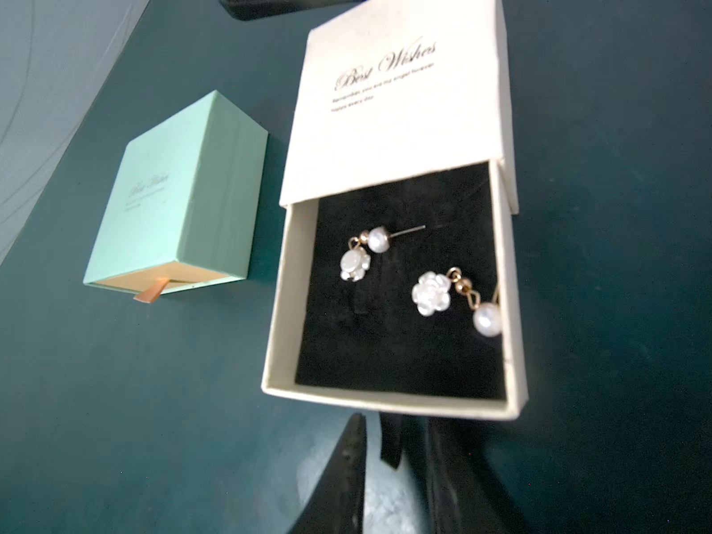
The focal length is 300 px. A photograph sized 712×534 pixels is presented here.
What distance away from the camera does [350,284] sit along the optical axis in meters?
0.111

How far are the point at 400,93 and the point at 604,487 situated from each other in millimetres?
125

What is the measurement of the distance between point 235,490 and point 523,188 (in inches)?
6.64

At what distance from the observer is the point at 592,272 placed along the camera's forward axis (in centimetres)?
8.8

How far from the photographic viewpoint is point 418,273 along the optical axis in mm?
99

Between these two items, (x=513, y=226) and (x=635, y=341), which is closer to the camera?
(x=635, y=341)

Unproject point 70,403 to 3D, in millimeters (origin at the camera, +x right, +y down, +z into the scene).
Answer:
(-205, 92, 240)

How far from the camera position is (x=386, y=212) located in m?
0.112

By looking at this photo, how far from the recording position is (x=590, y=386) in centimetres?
8.1

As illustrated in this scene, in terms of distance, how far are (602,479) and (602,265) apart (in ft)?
0.185

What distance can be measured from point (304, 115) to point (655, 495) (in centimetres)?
15.8

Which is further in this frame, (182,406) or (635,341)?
(182,406)

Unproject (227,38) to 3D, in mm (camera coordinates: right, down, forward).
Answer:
(-117, -197, 287)

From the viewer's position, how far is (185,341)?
18.9 centimetres

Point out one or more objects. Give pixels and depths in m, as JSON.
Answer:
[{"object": "black pull ribbon", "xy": [390, 444], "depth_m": 0.105}]

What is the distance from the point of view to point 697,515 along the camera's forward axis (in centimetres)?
6.4

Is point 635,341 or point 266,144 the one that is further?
point 266,144

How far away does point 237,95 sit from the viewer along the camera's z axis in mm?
245
